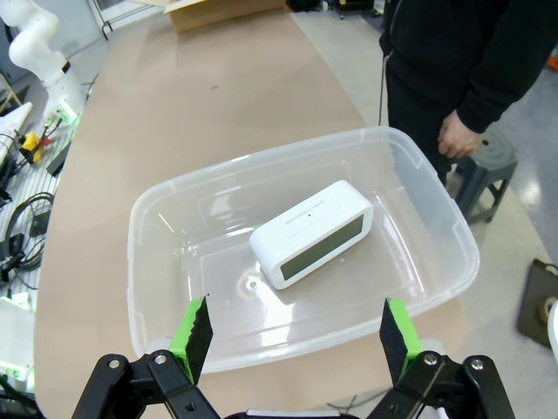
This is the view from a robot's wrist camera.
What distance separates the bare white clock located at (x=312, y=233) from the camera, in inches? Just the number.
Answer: 12.6
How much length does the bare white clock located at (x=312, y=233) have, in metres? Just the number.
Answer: 0.133
